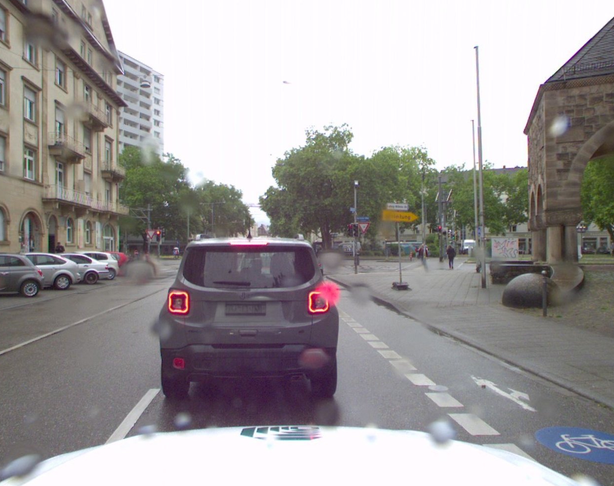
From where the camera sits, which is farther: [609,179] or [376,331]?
[609,179]

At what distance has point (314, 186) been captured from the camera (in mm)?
72061

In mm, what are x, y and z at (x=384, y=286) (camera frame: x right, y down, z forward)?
(2767, 1593, 17997)

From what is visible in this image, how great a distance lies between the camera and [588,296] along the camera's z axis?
12.0 metres

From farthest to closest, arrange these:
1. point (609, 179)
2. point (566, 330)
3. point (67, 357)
1. point (609, 179)
2. point (566, 330)
3. point (67, 357)

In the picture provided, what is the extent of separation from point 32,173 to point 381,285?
23.0 metres

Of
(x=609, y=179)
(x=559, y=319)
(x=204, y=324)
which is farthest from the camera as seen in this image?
(x=609, y=179)

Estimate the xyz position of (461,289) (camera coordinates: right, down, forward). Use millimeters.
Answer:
(4835, 1471, 15751)

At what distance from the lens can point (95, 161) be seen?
128 ft

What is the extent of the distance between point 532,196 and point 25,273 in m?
20.8

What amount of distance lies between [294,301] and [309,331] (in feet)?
1.03

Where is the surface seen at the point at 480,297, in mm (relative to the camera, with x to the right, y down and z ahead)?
(4590, 1453, 13392)

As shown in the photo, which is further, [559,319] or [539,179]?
[539,179]

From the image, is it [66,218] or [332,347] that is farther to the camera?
[66,218]

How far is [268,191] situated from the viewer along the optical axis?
77.1m

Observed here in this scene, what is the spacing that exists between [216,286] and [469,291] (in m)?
12.2

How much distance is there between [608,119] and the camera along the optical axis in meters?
16.3

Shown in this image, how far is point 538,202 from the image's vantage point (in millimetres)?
19829

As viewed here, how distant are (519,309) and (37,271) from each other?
1522 cm

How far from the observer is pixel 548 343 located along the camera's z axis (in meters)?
7.67

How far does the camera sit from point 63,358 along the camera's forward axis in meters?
6.81

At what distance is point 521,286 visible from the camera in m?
11.6

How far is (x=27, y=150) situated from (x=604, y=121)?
95.9ft
